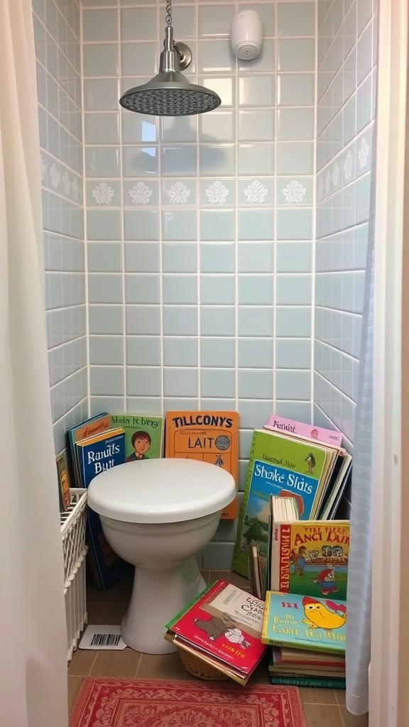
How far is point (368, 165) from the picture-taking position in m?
1.40

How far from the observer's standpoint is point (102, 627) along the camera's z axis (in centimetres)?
174

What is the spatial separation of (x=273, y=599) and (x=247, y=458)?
0.56 meters

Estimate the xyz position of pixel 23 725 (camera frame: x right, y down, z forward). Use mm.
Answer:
(-285, 573, 952)

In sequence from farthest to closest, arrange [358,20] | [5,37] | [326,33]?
[326,33] > [358,20] > [5,37]

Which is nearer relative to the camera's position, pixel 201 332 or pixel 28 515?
pixel 28 515

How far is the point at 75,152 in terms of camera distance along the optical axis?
74.4 inches

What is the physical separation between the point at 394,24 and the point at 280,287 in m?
1.04

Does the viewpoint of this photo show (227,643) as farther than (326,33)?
No

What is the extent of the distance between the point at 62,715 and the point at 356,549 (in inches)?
24.8

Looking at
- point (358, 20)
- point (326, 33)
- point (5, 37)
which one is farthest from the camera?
point (326, 33)

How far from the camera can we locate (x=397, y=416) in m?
1.02

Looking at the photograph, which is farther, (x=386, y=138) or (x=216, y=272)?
(x=216, y=272)

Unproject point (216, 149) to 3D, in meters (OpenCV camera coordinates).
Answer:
(0.04, -0.69, 1.94)

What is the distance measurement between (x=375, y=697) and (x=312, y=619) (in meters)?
0.40

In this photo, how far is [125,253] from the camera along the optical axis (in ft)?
6.55

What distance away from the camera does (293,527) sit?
1.55 metres

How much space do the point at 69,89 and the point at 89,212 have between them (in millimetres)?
370

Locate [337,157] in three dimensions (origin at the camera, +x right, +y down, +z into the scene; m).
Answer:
(0.37, -0.57, 1.66)

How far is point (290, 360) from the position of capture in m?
2.00

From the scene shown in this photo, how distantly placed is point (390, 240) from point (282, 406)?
106 cm

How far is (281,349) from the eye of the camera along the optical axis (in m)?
2.00

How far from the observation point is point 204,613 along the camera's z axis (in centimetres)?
158
